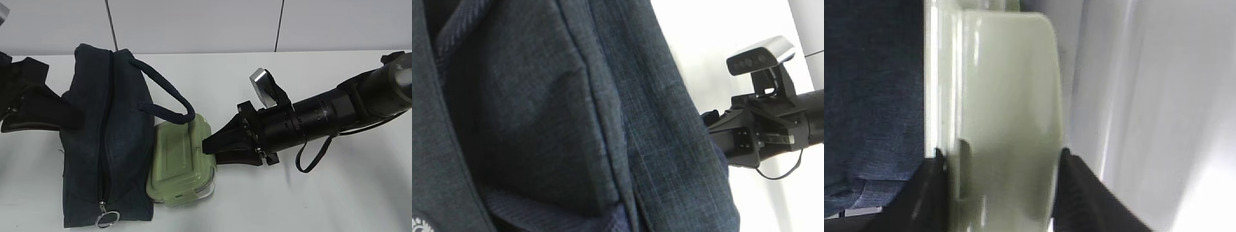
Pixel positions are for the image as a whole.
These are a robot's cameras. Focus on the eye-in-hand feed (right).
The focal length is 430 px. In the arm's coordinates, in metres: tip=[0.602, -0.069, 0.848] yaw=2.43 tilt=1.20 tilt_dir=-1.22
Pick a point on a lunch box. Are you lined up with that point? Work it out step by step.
Lunch box: at (1003, 118)
Going straight down, the gripper lands at: (1175, 169)
Offset right in the image ≈ 0.018 m, ignoring height (the point only appears left of the landing spot because of the viewpoint)
Offset up in the image ≈ 0.018 m
Image right, in the arm's axes = (cos(yaw), sin(yaw)) = (cos(2.43), sin(2.43)) = (-0.757, 0.653)
Image up, in the arm's axes = (-sin(yaw), cos(yaw)) = (-0.653, -0.757)
Move = offset right · image right + offset up · image up = 0.018 · (-0.757, 0.653) + 0.018 · (-0.653, -0.757) = (-0.025, -0.002) m
New position = tip + move = (0.602, -0.069) + (-0.025, -0.002) = (0.577, -0.071) m
Distance to move = √((-0.025)² + (-0.002)²) = 0.025 m
Lined up (within 0.02 m)? 0.025 ≥ 0.02, so no
